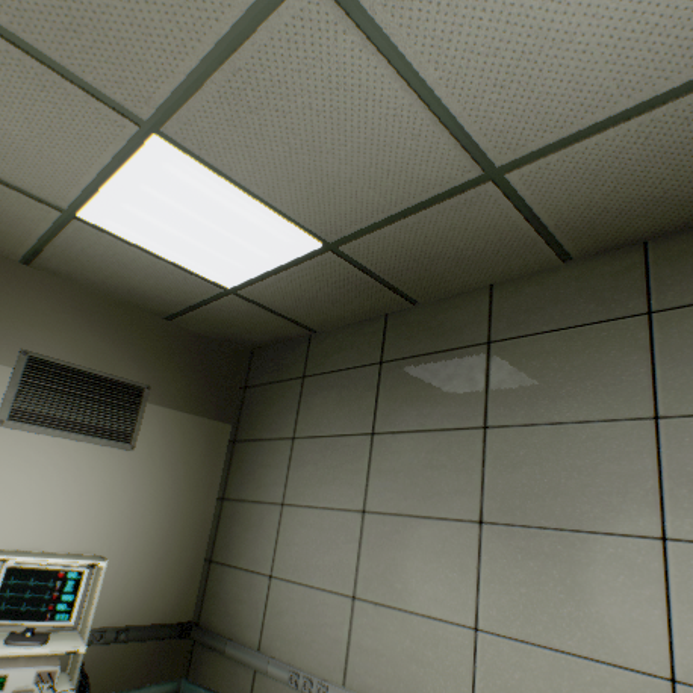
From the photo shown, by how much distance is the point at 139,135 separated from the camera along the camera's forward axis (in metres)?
2.14

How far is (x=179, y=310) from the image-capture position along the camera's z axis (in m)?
3.86

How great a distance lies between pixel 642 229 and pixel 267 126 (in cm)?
171

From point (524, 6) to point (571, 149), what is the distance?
591mm

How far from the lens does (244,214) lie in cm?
253

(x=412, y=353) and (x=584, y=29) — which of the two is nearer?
(x=584, y=29)

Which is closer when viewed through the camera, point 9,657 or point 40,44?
point 40,44

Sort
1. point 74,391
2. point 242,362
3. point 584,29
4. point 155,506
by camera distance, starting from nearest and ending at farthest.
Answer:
point 584,29 → point 74,391 → point 155,506 → point 242,362

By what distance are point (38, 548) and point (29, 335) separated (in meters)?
1.41

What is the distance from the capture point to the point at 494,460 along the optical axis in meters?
2.41

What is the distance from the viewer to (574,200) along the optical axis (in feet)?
6.80

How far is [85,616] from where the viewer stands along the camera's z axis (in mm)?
2865

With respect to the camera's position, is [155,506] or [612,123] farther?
[155,506]

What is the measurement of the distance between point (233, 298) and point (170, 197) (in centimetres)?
109

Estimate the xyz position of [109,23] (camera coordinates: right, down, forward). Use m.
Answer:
(-0.75, -1.02, 1.67)

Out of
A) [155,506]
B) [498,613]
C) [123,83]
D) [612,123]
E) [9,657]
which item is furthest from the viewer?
[155,506]

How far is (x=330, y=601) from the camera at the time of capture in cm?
286

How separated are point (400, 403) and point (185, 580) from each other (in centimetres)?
234

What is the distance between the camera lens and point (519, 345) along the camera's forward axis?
254cm

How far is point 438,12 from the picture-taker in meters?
1.45

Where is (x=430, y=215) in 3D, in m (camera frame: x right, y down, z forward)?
(0.41, -0.61, 2.32)

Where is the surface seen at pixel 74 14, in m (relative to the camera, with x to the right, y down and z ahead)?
(-0.85, -1.04, 1.66)

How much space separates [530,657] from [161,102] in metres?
2.71
